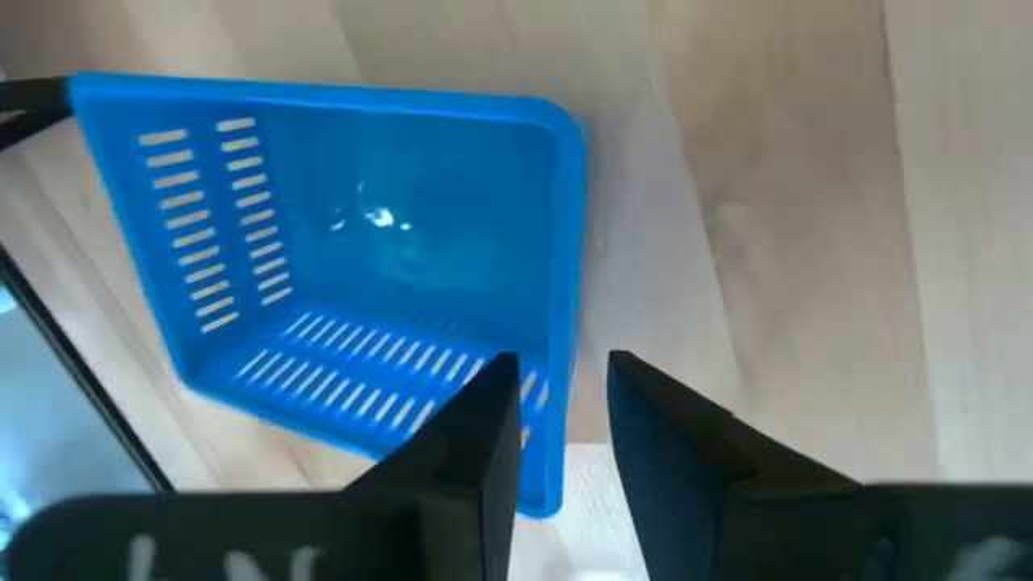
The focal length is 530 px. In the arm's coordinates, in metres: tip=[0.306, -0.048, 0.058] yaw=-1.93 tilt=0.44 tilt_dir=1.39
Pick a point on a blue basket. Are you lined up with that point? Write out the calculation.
Blue basket: pixel (352, 218)
Spot straight below the gripper: (631, 280)
Gap right in the picture ≈ -0.107 m
Gap up in the picture ≈ 0.005 m
Picture right, in the arm's axes = (cos(yaw), sin(yaw)) = (cos(-1.93), sin(-1.93)) = (-0.352, -0.936)
Picture up, in the arm's axes = (-sin(yaw), cos(yaw)) = (0.936, -0.352)
Move = gap right × picture right + gap up × picture up = -0.107 × (-0.352, -0.936) + 0.005 × (0.936, -0.352) = (0.042, 0.098) m
Target = tip + move = (0.306, -0.048) + (0.042, 0.098) = (0.348, 0.050) m
Length of the move = √(0.042² + 0.098²) = 0.107 m
Lined up (within 0.02 m)? 0.107 ≥ 0.02, so no
